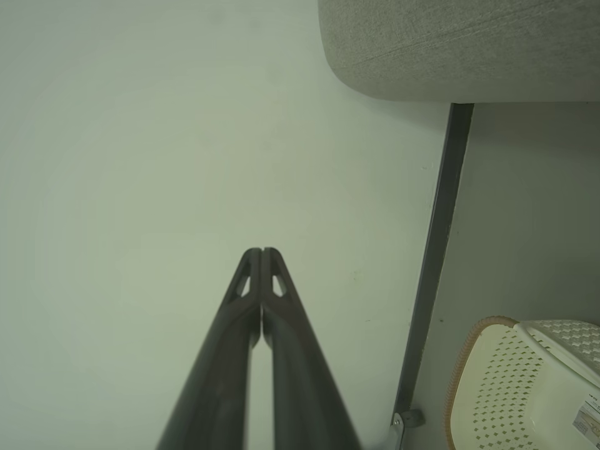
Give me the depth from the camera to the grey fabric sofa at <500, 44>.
I'd estimate 192 millimetres.
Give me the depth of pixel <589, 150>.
I'd estimate 424 millimetres.
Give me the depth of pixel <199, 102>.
I'd estimate 504 millimetres.
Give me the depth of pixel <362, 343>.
I'd estimate 767 millimetres.
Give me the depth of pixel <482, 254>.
I'd estimate 609 millimetres.
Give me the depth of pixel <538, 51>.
I'd estimate 181 millimetres.
